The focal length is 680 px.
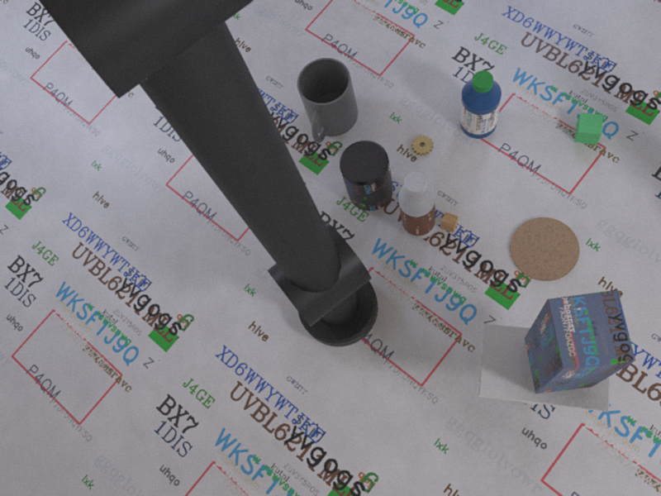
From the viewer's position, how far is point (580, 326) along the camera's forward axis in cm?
65.2

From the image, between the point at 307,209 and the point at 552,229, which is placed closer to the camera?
the point at 307,209

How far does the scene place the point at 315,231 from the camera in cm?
70.5

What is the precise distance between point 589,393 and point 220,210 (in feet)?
2.096

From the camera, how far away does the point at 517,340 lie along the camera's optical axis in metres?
0.851

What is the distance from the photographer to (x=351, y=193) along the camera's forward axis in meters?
1.048

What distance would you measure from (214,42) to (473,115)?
690 millimetres

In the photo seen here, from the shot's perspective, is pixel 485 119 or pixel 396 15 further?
pixel 396 15

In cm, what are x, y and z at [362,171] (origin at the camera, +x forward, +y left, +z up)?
(100.1, -4.7, 11.3)

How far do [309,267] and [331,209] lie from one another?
36.4cm

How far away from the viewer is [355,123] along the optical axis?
3.782 ft

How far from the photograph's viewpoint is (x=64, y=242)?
1166mm

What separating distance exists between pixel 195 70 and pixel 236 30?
2.901 feet

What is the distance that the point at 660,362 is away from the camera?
95.7cm

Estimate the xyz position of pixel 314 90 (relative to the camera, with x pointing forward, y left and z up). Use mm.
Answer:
(1147, 27, 266)

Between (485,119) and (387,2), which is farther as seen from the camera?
(387,2)

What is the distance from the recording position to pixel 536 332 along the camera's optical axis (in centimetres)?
75.5
